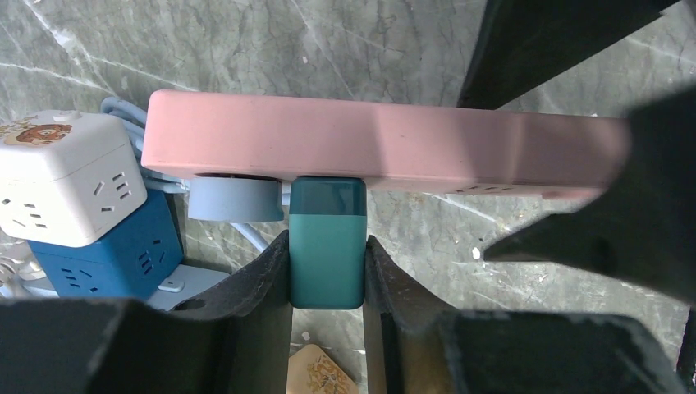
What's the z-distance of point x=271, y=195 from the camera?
Roughly 130 millimetres
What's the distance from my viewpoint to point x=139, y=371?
Roughly 35 millimetres
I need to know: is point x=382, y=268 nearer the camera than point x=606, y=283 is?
Yep
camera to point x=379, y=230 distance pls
Roughly 247 millimetres
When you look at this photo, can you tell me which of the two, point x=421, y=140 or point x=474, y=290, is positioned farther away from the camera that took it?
Point x=474, y=290
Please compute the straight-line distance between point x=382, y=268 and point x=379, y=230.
Roughly 144 millimetres
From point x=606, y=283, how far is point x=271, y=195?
Roughly 229 millimetres
